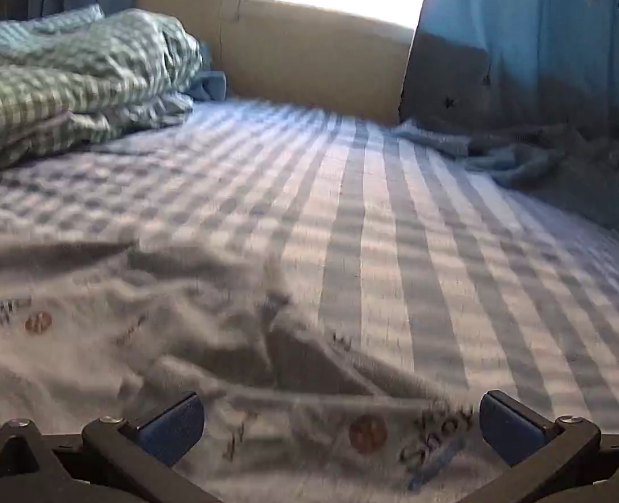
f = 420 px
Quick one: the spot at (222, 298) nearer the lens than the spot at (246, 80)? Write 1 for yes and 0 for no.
1
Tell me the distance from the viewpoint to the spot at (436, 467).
approximately 0.15 m
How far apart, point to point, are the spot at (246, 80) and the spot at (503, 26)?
approximately 0.72 m
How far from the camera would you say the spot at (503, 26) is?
approximately 0.96 m
